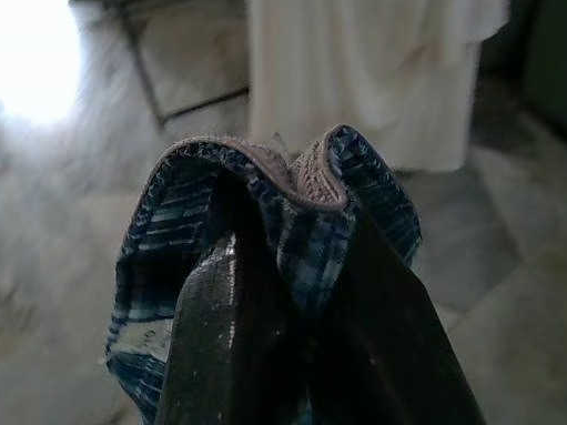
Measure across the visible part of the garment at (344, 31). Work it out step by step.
Actual size ~ 40.1 cm
Opposite edges: (250, 31), (494, 31)
Size in pixels = 494 - 250 = 244 px
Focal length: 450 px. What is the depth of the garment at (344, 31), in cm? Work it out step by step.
Distance = focal length * actual size / size in pixels = 450 * 40.1 / 244 = 74.0 cm
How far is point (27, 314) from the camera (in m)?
0.846
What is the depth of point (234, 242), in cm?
6.4
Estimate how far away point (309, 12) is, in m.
0.794
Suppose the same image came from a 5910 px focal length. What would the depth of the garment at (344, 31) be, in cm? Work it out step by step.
Distance = focal length * actual size / size in pixels = 5910 * 40.1 / 244 = 971.3 cm
